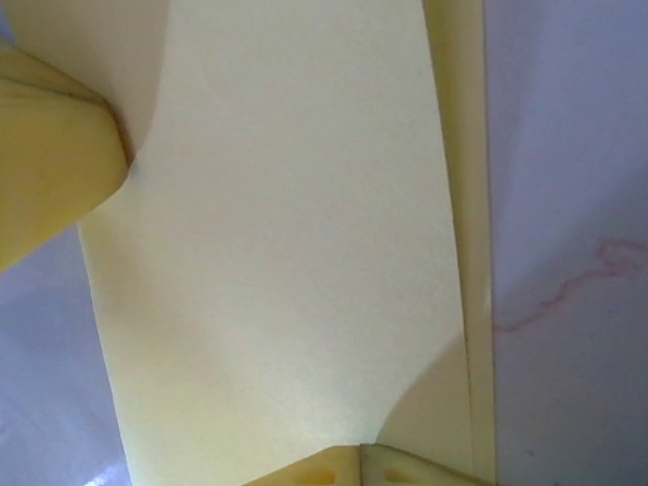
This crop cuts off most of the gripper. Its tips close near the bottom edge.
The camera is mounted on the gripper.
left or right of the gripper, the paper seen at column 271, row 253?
left
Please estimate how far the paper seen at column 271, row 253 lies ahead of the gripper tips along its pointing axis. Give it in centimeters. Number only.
1.3
